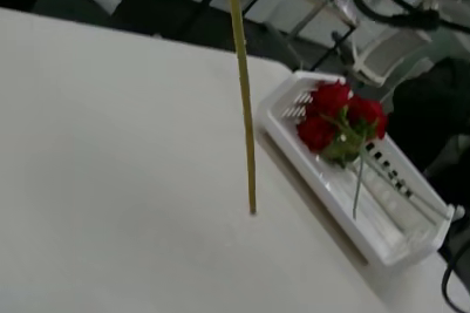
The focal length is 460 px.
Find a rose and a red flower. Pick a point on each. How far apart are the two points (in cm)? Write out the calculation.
Rose: pixel (358, 111), depth: about 88.6 cm
Red flower: pixel (317, 135), depth: about 86.1 cm
Offset across the image: about 9.3 cm
Depth offset = 88.6 - 86.1 = 2.5 cm
Total distance = sqrt(offset across the image^2 + depth offset^2) = sqrt(9.3^2 + 2.5^2) = 9.6 cm
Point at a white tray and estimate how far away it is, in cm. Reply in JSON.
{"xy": [397, 216], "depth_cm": 94.8}
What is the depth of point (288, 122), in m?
0.887
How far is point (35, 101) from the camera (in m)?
0.473
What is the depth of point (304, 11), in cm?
414.2
